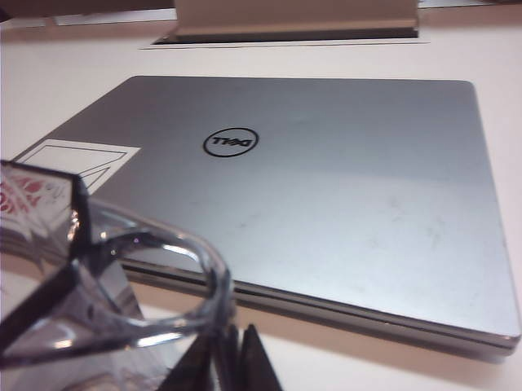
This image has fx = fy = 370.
Estimate how far the laptop sits to the left or right of the gripper tips.
1: left 4.8 centimeters 2: right 4.8 centimeters
Answer:
2: right 4.8 centimeters
aim check on the round lid logo, tolerance 4.5 centimeters
1: Yes 2: No
Answer:
1: Yes
How far must the end effector move forward until its tips are level with the round lid logo?
1: 9.9 centimeters 2: 17.9 centimeters
Answer:
2: 17.9 centimeters
Along the approach direction, how far must the gripper still advance to reach the laptop?
1: 19.9 centimeters 2: 11.2 centimeters
Answer:
2: 11.2 centimeters
